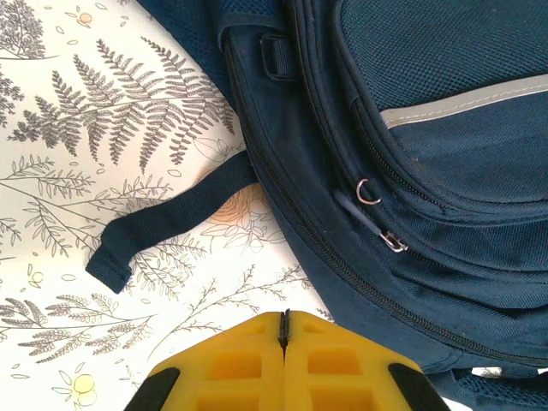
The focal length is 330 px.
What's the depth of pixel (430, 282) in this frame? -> 16 cm
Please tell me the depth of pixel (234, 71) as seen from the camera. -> 21 cm
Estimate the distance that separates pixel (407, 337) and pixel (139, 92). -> 23 cm
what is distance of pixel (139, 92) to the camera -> 23 cm
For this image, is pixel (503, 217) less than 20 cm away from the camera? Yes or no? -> yes
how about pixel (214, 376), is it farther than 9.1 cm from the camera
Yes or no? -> no
